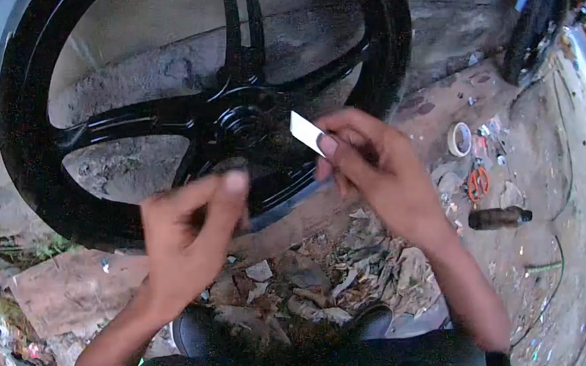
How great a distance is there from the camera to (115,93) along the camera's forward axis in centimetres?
27.4

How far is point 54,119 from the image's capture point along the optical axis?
0.244 meters

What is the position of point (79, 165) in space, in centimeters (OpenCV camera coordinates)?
(-34.4, -2.5, 34.0)

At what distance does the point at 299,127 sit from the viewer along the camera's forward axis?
23.8 cm

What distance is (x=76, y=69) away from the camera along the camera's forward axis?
0.791 feet

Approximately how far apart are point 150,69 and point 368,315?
27.02 inches

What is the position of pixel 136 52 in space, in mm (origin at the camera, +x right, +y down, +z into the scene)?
(-193, -167, 273)

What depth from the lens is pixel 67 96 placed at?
0.809 ft

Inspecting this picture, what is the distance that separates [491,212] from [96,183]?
1.093 meters

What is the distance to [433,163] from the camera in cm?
69.6

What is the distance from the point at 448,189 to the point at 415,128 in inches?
8.46

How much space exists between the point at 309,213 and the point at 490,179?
0.690m

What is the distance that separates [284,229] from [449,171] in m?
0.511

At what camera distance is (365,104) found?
35.8 cm

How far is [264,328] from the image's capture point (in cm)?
54.2

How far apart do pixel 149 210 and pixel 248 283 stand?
0.425 metres

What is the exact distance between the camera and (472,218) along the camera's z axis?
0.723m

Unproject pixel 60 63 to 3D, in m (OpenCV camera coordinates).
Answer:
(-0.292, -0.155, 0.226)
